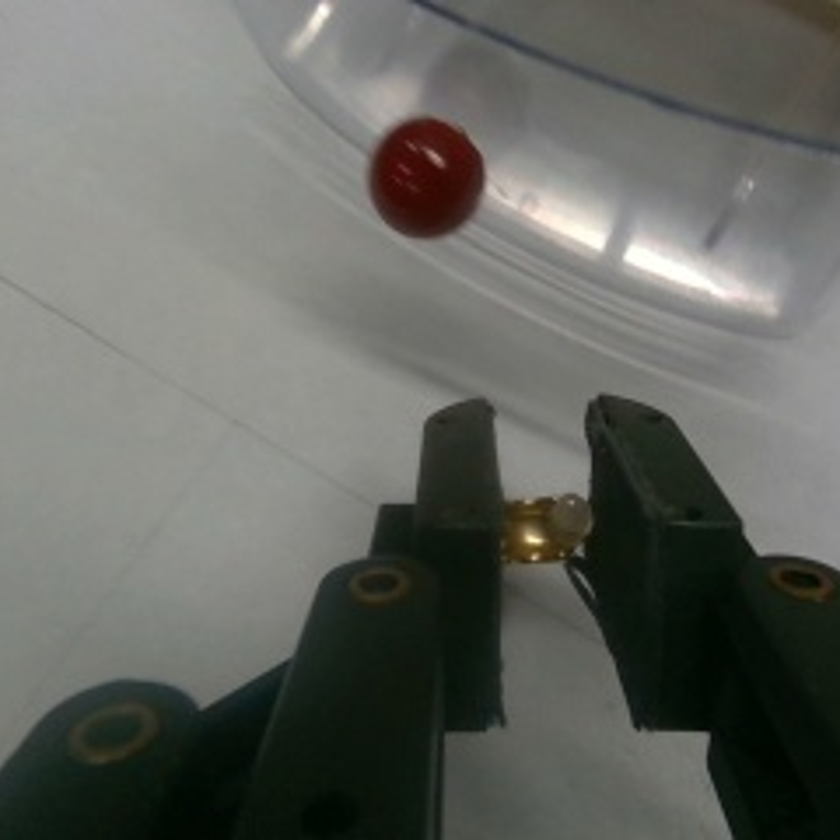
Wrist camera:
Tell me how far into the scene the pale bead at <544, 526> sits, measured from the camera.
A: 6.0 cm
B: 8.7 cm
Answer: B
Any idea how wide the red knob at <428, 173> is, in centimetres?
Answer: 1.7 cm
Can you measure the pale bead at <544, 526> to the red knob at <428, 173>?
A: 9.9 cm
B: 5.3 cm
C: 2.8 cm
Answer: B
Give me the range from the camera to the red knob at <428, 173>.
A: 5.2 cm
B: 21.8 cm
C: 10.7 cm
D: 44.5 cm
Answer: C
